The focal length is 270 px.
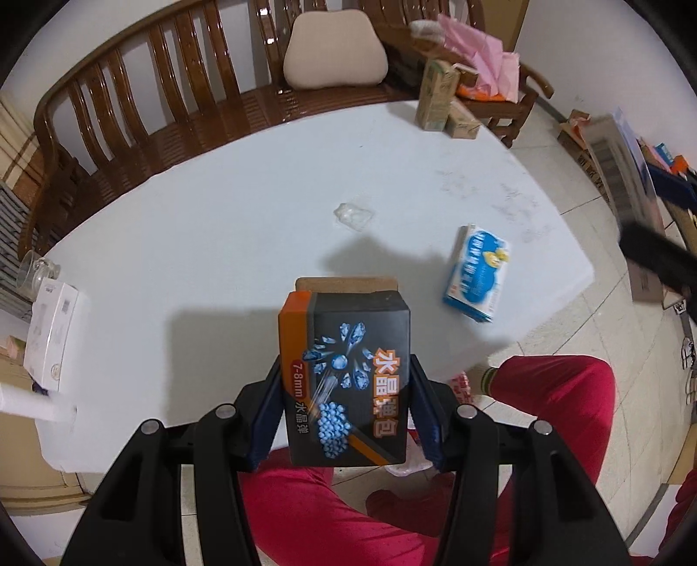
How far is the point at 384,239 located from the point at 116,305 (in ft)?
1.274

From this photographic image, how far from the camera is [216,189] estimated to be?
13.82 inches

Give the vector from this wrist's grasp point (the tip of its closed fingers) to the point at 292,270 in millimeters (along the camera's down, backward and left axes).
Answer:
(-60, -169, 61)

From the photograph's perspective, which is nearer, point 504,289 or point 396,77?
point 504,289

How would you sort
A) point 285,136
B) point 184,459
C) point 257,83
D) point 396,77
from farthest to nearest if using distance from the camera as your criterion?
point 257,83 → point 396,77 → point 285,136 → point 184,459

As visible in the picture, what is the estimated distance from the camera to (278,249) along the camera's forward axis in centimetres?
31.0

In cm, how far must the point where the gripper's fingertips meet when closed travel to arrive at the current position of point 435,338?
17.1

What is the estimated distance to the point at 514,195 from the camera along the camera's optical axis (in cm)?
34.9

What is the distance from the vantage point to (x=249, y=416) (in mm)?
77

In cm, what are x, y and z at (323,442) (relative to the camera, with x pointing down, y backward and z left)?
(6.1, -9.7, 0.9)

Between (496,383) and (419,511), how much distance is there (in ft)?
1.224

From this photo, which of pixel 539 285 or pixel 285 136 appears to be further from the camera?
pixel 285 136

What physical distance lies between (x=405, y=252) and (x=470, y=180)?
0.181 m

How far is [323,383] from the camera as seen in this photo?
9.7 cm

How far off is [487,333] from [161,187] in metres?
0.542

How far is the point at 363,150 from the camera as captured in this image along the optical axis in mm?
376

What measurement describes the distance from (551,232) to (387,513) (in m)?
0.697

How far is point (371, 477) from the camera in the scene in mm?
639

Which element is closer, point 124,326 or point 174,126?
point 124,326

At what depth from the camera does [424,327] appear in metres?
0.276

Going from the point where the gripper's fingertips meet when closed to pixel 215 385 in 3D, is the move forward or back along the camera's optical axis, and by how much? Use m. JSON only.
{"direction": "forward", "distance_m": 0.121}

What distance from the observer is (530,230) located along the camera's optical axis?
1.066ft

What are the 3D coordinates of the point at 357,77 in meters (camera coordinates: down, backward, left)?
(-0.858, -0.812, -0.046)

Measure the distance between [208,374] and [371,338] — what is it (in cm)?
23.6

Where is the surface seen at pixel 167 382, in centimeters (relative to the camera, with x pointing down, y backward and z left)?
(10.4, -24.9, 20.9)

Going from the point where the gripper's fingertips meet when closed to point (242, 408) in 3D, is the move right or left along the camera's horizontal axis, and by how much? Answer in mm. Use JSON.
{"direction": "left", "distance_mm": 35}

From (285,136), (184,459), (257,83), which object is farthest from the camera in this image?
(257,83)
